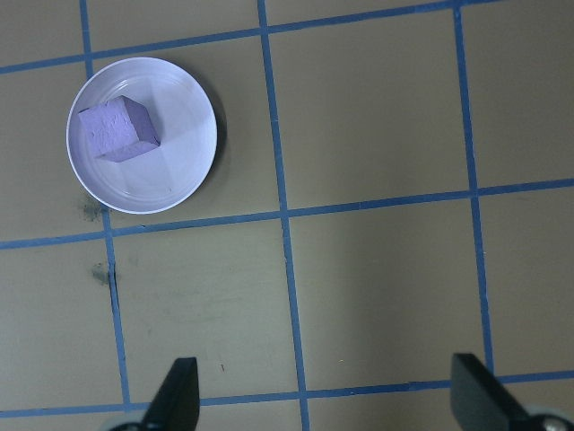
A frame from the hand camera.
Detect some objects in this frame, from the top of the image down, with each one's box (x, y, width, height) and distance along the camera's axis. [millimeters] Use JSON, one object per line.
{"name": "white plate", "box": [66, 57, 151, 157], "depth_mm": 544}
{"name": "purple foam block", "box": [78, 96, 82, 67], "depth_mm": 491}

